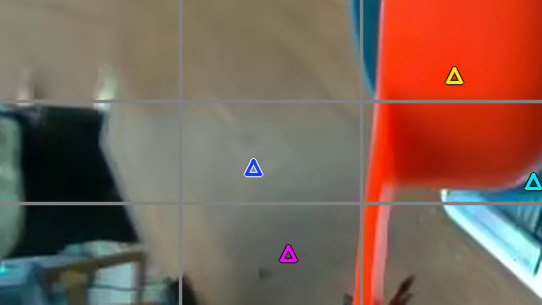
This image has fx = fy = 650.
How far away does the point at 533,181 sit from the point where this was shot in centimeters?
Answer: 19 cm
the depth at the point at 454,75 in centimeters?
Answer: 9 cm
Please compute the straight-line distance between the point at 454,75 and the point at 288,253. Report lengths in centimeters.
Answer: 44 cm
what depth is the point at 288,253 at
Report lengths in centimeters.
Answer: 52 cm
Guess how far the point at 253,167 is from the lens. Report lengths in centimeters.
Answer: 57 cm
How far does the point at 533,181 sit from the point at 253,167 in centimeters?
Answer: 39 cm
